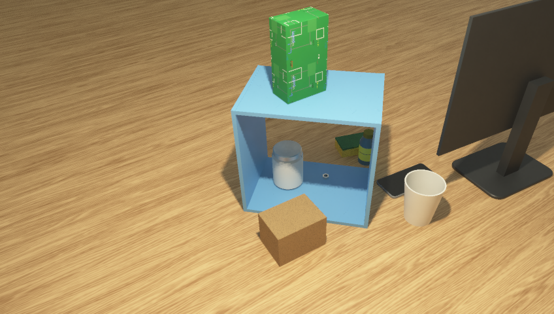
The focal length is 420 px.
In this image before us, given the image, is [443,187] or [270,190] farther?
[270,190]

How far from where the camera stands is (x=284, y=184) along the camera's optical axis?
3.576 ft

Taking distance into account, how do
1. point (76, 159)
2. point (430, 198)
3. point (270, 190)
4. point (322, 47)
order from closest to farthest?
1. point (322, 47)
2. point (430, 198)
3. point (270, 190)
4. point (76, 159)

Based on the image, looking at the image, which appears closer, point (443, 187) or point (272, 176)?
point (443, 187)

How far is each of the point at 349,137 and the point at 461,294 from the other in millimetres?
540

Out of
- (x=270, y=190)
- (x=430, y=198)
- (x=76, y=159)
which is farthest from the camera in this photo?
(x=76, y=159)

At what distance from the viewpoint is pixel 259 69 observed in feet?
3.37

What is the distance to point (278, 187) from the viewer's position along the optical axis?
1115mm

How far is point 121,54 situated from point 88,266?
1.20 metres

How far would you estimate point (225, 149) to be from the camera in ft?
4.18

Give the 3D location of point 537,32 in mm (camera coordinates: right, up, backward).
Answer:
(549, 262, -879)

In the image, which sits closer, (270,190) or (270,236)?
(270,236)

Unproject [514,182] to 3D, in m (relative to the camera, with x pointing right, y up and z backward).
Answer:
(0.621, -0.068, -1.091)

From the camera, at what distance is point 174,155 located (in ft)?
4.14

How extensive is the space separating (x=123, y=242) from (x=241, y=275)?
0.31m

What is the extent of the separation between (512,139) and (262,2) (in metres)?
1.70

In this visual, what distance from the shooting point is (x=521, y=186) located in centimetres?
107.8

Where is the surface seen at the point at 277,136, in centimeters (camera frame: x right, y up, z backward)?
(0.3, 6.5, -131.9)

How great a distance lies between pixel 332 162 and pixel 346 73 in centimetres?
30.2

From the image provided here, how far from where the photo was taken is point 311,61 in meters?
0.86

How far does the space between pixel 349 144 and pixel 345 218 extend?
277 mm

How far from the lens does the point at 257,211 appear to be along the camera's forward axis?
3.452 ft

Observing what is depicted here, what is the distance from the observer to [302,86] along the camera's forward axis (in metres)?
0.89
